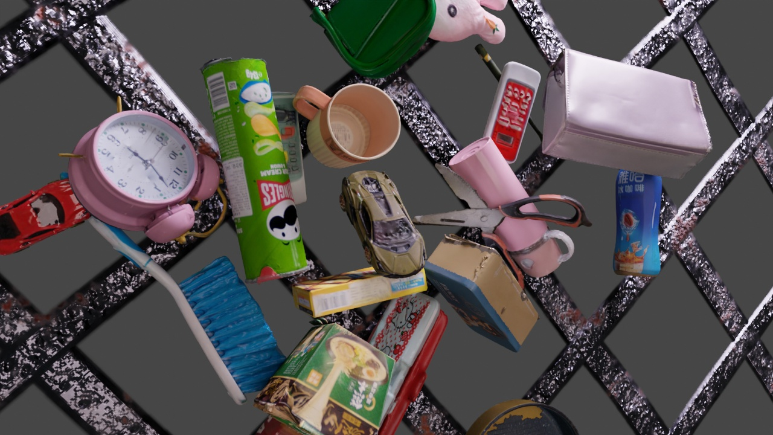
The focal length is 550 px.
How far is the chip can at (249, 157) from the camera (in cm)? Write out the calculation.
Opposite edges: (230, 58), (277, 278)
True size across the line of sight ≈ 24.4 cm
Size in the image = sqrt((277 - 230)^2 + (278 - 58)^2) = 225 px
Distance from the camera = focal length * true size / size in the image = 550 * 24.4 / 225 = 59.6 cm
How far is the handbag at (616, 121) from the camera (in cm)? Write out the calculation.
Opposite edges: (544, 101), (709, 132)
True size across the line of sight ≈ 23.2 cm
Size in the image = sqrt((709 - 544)^2 + (132 - 101)^2) = 168 px
Distance from the camera = focal length * true size / size in the image = 550 * 23.2 / 168 = 76.0 cm
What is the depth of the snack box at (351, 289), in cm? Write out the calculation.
Opposite edges: (294, 303), (425, 273)
True size across the line of sight ≈ 15.8 cm
Size in the image = sqrt((425 - 294)^2 + (303 - 273)^2) = 134 px
Distance from the camera = focal length * true size / size in the image = 550 * 15.8 / 134 = 64.9 cm
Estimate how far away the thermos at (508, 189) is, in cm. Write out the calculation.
Opposite edges: (462, 149), (557, 268)
True size across the line of sight ≈ 20.3 cm
Size in the image = sqrt((557 - 462)^2 + (268 - 149)^2) = 152 px
Distance from the camera = focal length * true size / size in the image = 550 * 20.3 / 152 = 73.5 cm
